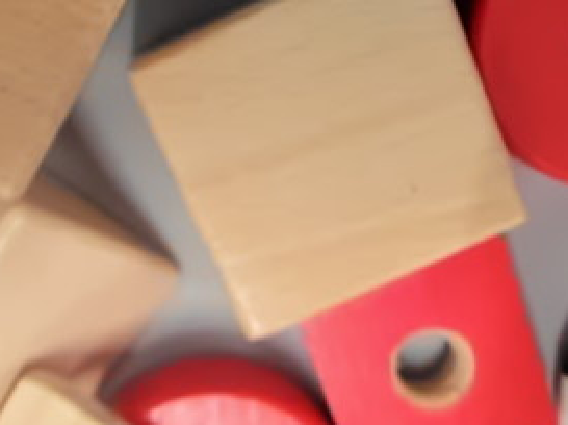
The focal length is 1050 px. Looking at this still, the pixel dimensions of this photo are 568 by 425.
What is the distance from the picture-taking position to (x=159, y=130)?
0.490ft

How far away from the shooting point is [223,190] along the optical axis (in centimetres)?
15.2

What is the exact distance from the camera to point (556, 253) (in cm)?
18.2

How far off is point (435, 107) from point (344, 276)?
27 millimetres

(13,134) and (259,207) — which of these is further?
(259,207)

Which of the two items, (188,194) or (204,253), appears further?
(204,253)

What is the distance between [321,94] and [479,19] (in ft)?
0.09

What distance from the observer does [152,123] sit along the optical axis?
0.15 m

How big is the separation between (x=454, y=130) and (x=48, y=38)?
6.0 cm

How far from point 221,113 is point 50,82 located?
0.104 ft

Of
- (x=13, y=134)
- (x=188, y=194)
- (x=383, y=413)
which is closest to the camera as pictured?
(x=13, y=134)

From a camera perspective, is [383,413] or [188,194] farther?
[383,413]

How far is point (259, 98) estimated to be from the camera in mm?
149

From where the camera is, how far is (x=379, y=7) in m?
0.15

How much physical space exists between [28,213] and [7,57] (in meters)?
0.03

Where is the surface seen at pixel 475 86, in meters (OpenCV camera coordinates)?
(0.026, -0.017, 0.152)

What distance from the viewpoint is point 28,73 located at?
123 millimetres

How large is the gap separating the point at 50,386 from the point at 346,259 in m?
0.05

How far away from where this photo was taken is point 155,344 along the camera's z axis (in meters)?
0.18

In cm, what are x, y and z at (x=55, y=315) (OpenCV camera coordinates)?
(-3.5, 1.5, 15.7)

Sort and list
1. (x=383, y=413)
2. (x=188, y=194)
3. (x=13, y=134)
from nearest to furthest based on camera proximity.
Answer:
(x=13, y=134) < (x=188, y=194) < (x=383, y=413)

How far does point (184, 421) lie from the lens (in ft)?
0.54

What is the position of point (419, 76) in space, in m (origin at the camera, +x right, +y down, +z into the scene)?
(0.019, -0.019, 0.150)
